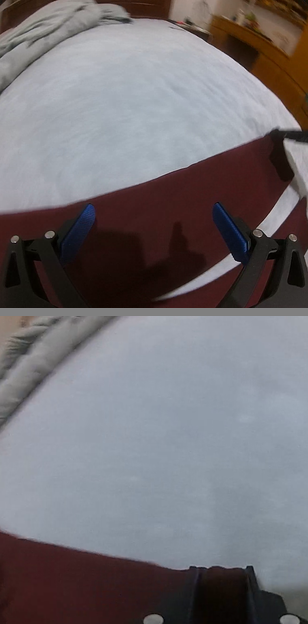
Is pixel (276, 330) less than 500 millimetres from the camera?
yes

Is the grey quilt at (57, 329) less than 2000 millimetres from the camera?
yes

Is the pants at (78, 588) less than 360 millimetres from the camera?
yes

Is pixel (71, 511) less than 100 millimetres from the camera?
no

Is pixel (15, 514) less than 200 millimetres from the camera?
no

